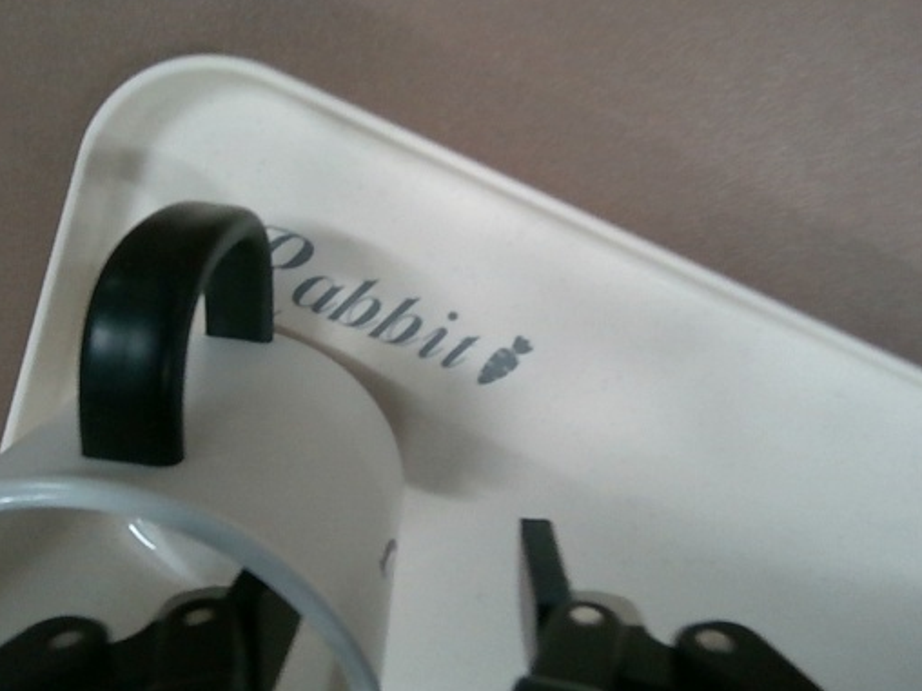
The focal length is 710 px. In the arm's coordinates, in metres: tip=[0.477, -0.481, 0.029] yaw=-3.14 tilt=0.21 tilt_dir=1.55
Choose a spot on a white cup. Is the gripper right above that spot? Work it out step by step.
White cup: pixel (294, 461)
Where the gripper would land: (417, 504)
Error right in the image: about -0.018 m
Error up in the image: about 0.045 m
Image right, in the arm's axes = (cos(yaw), sin(yaw)) = (cos(-3.14), sin(-3.14)) = (-1.000, -0.002)
Image up, in the arm's axes = (-sin(yaw), cos(yaw)) = (0.002, -1.000)
Move = error right * image right + error up * image up = -0.018 * (-1.000, -0.002) + 0.045 * (0.002, -1.000) = (0.018, -0.045) m
Goal = tip + move = (0.477, -0.481) + (0.018, -0.045) = (0.495, -0.526) m
Distance to move = sqrt(0.018^2 + (-0.045)^2) = 0.048 m
Lined up (within 0.02 m)? 0.048 >= 0.02, so no
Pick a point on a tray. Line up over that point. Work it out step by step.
Tray: pixel (737, 414)
Where the gripper would land: (417, 504)
Error right in the image: about 0.086 m
Error up in the image: about 0.027 m
Image right, in the arm's axes = (cos(yaw), sin(yaw)) = (cos(-3.14), sin(-3.14)) = (-1.000, -0.002)
Image up, in the arm's axes = (-sin(yaw), cos(yaw)) = (0.002, -1.000)
Move = error right * image right + error up * image up = 0.086 * (-1.000, -0.002) + 0.027 * (0.002, -1.000) = (-0.086, -0.027) m
Goal = tip + move = (0.477, -0.481) + (-0.086, -0.027) = (0.391, -0.508) m
Distance to move = sqrt((-0.086)^2 + (-0.027)^2) = 0.090 m
Lined up before the move (within 0.02 m)? 0.090 >= 0.02, so no
